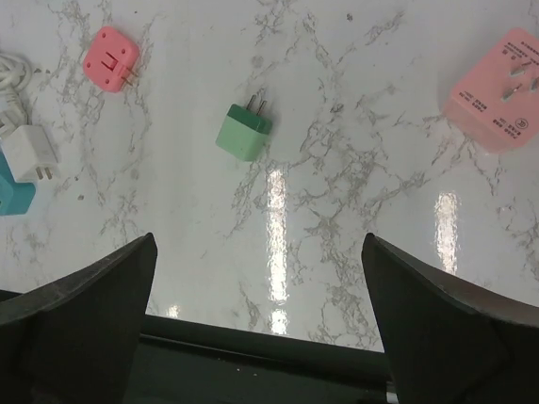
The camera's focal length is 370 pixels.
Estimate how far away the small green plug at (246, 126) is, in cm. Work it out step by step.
Physical span: about 4.5 cm
Edges: (225, 116), (267, 137)
Apparent span = sqrt((267 - 225)^2 + (137 - 116)^2) = 47 px
Depth = focal length * physical span / apparent span = 370 * 4.5 / 47 = 35.4 cm
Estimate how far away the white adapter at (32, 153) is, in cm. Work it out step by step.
Physical span: about 5.7 cm
Edges: (8, 163), (50, 146)
Apparent span = sqrt((50 - 8)^2 + (163 - 146)^2) = 45 px
Depth = focal length * physical span / apparent span = 370 * 5.7 / 45 = 46.9 cm
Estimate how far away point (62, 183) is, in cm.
48.1
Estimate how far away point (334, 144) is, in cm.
34.7
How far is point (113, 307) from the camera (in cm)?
10.8
